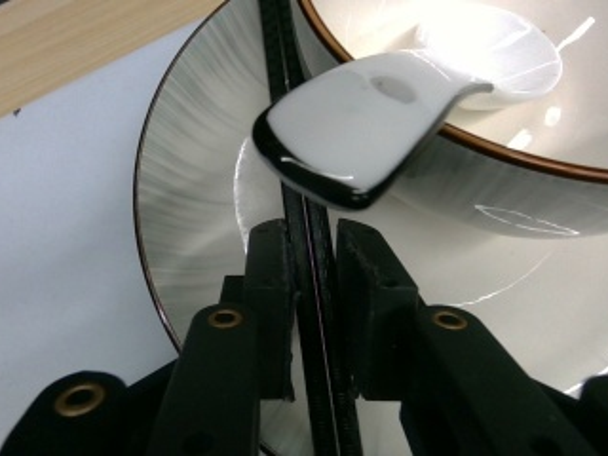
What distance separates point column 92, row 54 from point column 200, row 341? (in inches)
Looks like 7.4 in.
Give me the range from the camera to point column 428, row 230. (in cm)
I'd say 13.2 cm.
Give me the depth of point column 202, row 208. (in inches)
Looks like 5.0 in.
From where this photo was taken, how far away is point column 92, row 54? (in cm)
Looks like 19.2 cm.
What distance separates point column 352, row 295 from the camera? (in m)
0.081 m, roughly.
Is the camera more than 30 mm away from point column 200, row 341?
yes
